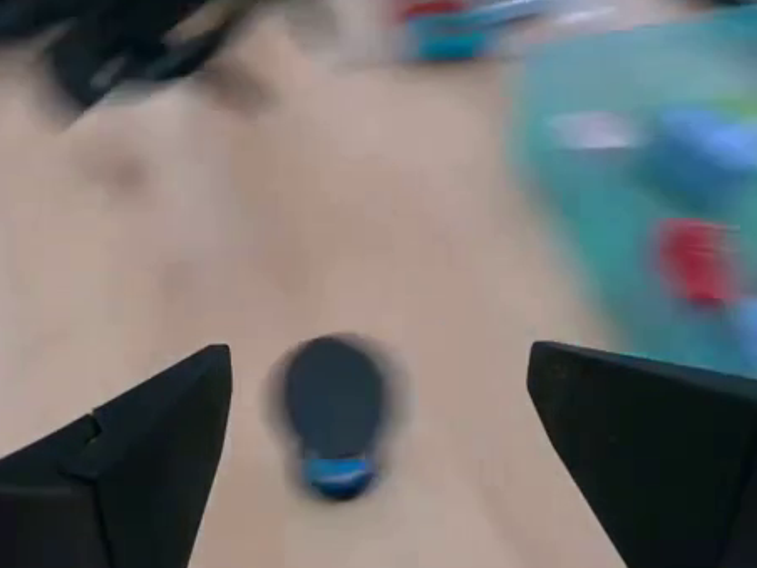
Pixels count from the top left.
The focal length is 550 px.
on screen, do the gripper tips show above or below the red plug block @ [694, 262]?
below
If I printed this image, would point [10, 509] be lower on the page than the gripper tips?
yes
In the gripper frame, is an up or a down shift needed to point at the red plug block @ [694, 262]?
down
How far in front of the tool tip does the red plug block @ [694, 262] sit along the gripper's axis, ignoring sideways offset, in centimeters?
16.1 centimeters
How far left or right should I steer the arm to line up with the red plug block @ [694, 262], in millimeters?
168 millimeters to the right
